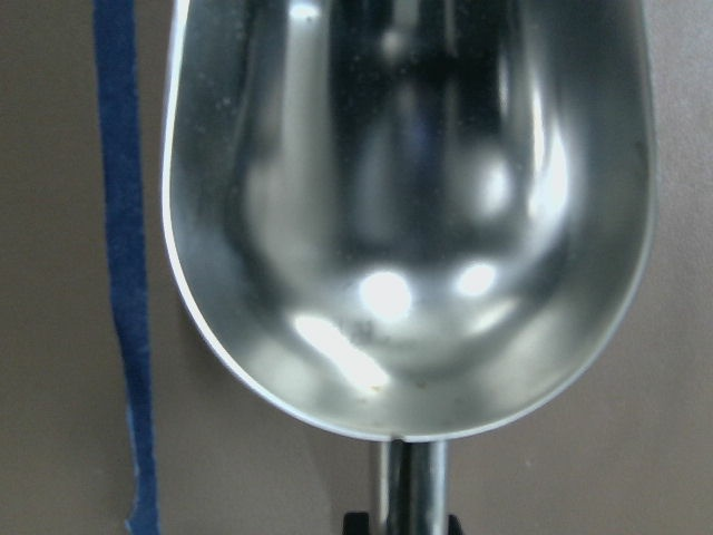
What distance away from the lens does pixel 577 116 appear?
0.130 m

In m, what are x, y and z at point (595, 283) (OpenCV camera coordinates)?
(0.060, 0.004, 0.130)

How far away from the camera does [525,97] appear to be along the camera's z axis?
0.129 m

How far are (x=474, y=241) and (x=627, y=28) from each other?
6.9cm

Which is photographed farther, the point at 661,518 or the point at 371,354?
the point at 661,518

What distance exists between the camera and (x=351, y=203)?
0.424 feet

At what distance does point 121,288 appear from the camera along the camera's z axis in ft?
0.460

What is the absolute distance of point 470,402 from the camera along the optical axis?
0.379 feet

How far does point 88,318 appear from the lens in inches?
5.54

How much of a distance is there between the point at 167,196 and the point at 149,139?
2.4 cm

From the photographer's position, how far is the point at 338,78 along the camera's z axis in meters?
0.128

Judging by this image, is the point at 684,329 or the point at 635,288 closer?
the point at 635,288

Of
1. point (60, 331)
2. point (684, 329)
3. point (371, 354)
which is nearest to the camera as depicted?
point (371, 354)

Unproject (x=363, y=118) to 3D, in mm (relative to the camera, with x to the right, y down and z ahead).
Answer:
(1, -37, 131)

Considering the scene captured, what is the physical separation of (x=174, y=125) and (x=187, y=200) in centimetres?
1.8

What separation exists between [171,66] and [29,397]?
0.325ft

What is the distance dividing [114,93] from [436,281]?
0.093m

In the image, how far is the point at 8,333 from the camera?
139 mm

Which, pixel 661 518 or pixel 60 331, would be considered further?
pixel 661 518

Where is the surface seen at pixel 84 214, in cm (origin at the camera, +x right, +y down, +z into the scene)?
(-7.2, -1.3, 13.5)

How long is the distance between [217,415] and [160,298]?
0.039 metres

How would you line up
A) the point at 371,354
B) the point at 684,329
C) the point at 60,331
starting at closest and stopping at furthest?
the point at 371,354 → the point at 60,331 → the point at 684,329

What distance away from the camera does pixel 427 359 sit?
120 mm
